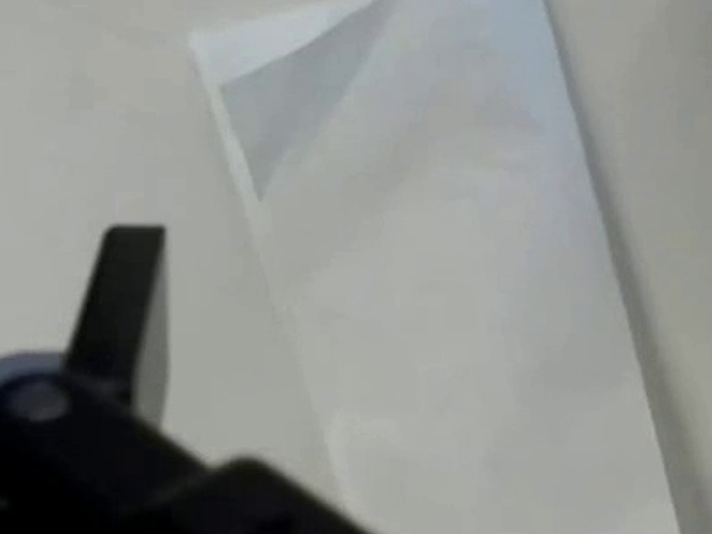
Give an estimate of the distance between point (228, 222) and point (380, 478). Answer in mm.
=> 79
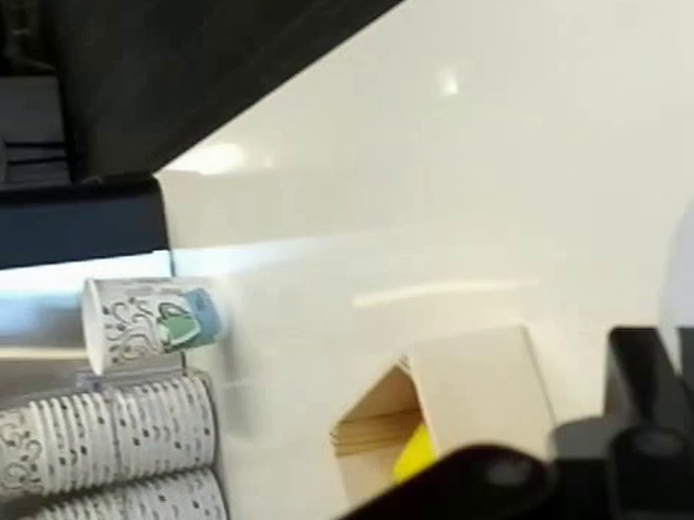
Give an estimate of the distance between point (522, 204) and point (212, 33). Answer in mm.
=> 3956
